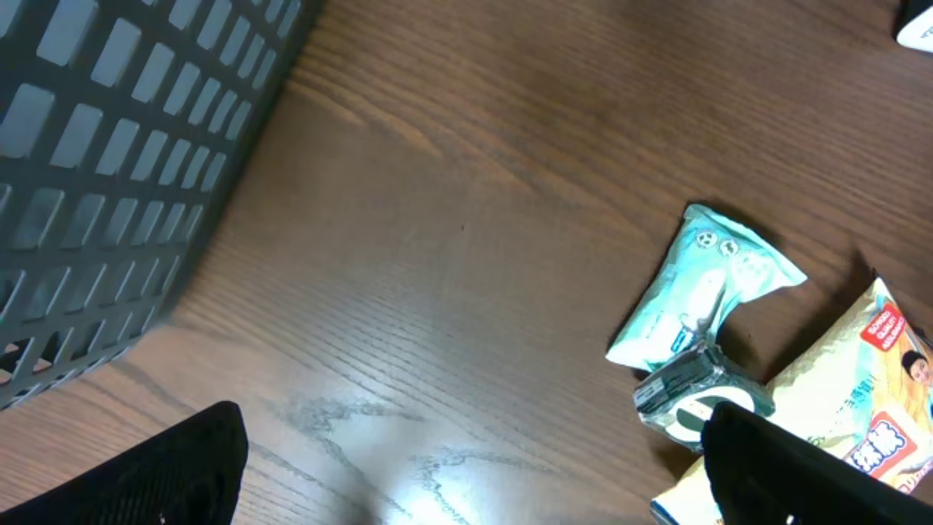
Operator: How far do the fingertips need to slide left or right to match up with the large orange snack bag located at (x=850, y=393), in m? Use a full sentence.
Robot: The sideways correction needed to align the end effector with the large orange snack bag is 0.24 metres to the right.
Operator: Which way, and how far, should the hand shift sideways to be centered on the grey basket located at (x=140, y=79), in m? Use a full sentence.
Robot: To line the gripper up with the grey basket, it needs to move 0.13 metres to the left.
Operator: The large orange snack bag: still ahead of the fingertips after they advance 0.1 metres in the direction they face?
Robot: yes
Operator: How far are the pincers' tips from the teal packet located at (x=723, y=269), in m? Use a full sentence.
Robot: The separation between the fingertips and the teal packet located at (x=723, y=269) measures 0.27 metres.
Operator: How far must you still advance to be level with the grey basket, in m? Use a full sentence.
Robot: Measured along the approach axis, the fingertips are short of the grey basket by 0.13 metres.
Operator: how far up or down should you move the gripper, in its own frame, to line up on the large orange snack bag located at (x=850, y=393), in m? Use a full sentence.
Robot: The up/down offset of the large orange snack bag located at (x=850, y=393) from the tool axis, in gripper coordinates, is 0.13 metres down.
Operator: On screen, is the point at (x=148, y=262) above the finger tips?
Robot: Yes.
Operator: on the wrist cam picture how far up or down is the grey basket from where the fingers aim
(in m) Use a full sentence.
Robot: The tool-frame vertical offset from the gripper line to the grey basket comes out to 0.06 metres up.
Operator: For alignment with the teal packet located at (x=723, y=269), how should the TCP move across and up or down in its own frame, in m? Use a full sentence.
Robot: The in-plane displacement from the gripper axis to the teal packet located at (x=723, y=269) amounts to 0.17 metres to the right and 0.07 metres down.
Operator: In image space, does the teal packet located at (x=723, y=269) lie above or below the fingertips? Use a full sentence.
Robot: In the shot, the teal packet located at (x=723, y=269) is above the fingertips.
